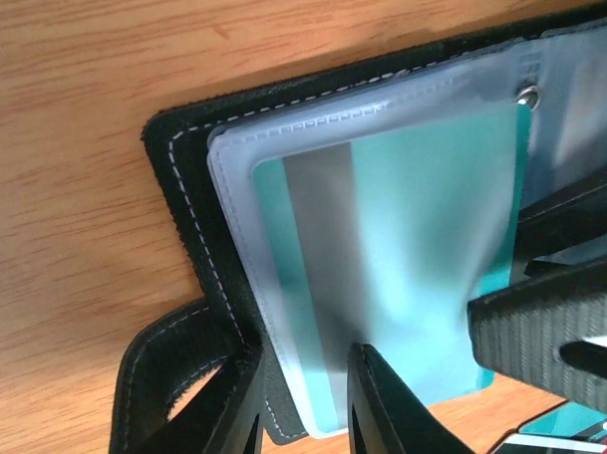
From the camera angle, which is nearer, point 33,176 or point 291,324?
point 33,176

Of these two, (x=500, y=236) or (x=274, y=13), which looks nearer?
(x=274, y=13)

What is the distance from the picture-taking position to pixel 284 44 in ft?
0.223

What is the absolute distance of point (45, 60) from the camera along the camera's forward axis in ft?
0.194

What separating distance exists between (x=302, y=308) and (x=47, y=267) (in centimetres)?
5.2

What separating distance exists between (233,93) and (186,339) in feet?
0.176

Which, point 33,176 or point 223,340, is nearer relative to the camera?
point 33,176

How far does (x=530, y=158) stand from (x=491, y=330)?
4.0cm

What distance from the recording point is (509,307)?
2.88 inches

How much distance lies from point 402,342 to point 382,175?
46 mm

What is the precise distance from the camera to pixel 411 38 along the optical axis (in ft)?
0.244

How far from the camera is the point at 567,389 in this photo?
7.3 cm

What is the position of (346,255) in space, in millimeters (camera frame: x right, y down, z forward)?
(9, 6, 82)

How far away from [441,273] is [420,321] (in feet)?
0.046

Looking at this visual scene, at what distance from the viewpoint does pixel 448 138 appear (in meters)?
0.074

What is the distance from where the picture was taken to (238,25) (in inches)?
2.54

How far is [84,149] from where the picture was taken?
0.219 ft

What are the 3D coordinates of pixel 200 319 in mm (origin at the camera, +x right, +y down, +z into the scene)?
(-23, 21, 87)

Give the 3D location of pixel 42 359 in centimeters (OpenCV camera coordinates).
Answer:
(-5.7, 2.9, 8.4)

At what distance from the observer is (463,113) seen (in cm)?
7.4
